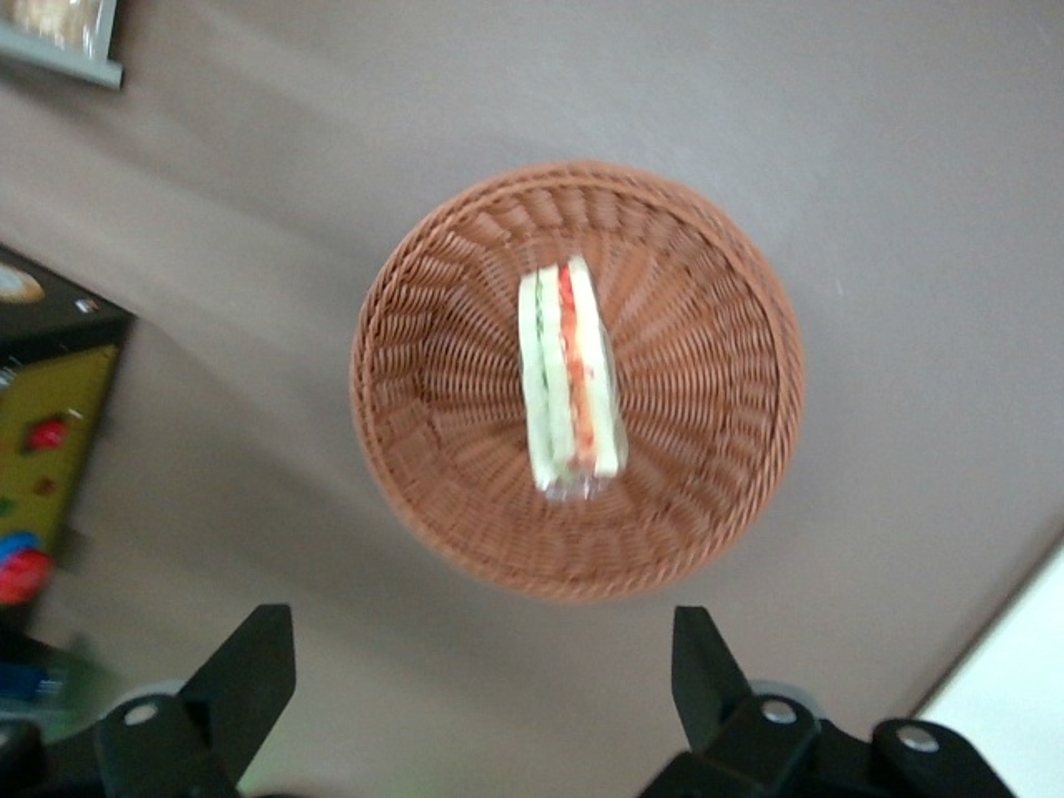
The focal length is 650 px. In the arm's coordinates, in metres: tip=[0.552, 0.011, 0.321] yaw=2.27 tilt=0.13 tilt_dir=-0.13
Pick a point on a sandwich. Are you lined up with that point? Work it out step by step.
Sandwich: at (572, 401)
Spot straight below the gripper: (547, 408)
Offset right in the image ≈ 0.015 m
Offset up in the image ≈ 0.003 m
Image right, in the arm's axes = (cos(yaw), sin(yaw)) = (cos(2.27), sin(2.27)) = (-0.644, 0.765)
Image up, in the arm's axes = (-sin(yaw), cos(yaw)) = (-0.765, -0.644)
Move = offset right × image right + offset up × image up = 0.015 × (-0.644, 0.765) + 0.003 × (-0.765, -0.644) = (-0.012, 0.010) m
New position = tip + move = (0.552, 0.011) + (-0.012, 0.010) = (0.540, 0.021) m
Length of the move = √((-0.012)² + 0.010²) = 0.016 m
Lined up (within 0.02 m)? 0.016 < 0.02, so yes
